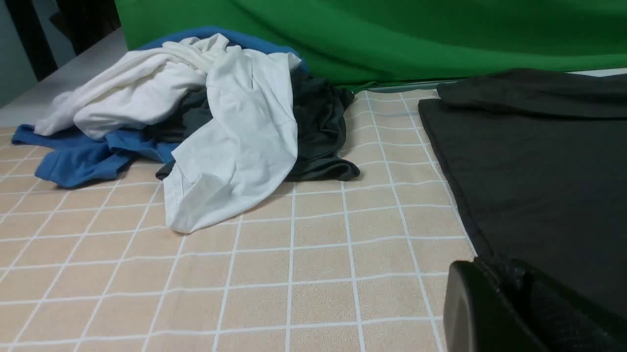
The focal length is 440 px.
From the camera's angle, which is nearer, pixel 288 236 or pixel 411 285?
pixel 411 285

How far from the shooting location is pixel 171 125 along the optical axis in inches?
20.26

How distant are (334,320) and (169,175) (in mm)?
239

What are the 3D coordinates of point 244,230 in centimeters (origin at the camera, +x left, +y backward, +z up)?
(6.2, -38.6, -4.3)

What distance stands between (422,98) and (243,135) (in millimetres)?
272

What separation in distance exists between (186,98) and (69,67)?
0.488m

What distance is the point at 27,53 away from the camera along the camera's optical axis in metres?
1.103

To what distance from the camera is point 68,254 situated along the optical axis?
378 millimetres

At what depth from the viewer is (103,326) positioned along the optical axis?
309 mm

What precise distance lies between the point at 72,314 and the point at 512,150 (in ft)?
1.378

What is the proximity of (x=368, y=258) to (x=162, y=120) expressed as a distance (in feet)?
0.988

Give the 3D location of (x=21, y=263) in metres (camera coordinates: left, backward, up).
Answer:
(0.248, -0.374, -0.069)

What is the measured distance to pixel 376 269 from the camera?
33.1cm

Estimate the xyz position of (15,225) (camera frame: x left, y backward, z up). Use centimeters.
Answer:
(28.4, -42.1, -4.1)

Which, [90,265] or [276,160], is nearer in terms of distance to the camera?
[90,265]

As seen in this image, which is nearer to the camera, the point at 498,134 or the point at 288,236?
the point at 288,236

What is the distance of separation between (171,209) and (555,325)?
35.2cm

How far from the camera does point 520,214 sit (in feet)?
1.209

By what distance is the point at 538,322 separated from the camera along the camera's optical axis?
0.090 meters

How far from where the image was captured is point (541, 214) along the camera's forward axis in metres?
0.366

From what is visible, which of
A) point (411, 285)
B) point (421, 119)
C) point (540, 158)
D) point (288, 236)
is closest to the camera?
point (411, 285)

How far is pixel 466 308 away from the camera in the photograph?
9.7 centimetres

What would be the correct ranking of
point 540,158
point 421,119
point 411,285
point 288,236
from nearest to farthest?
point 411,285
point 288,236
point 540,158
point 421,119
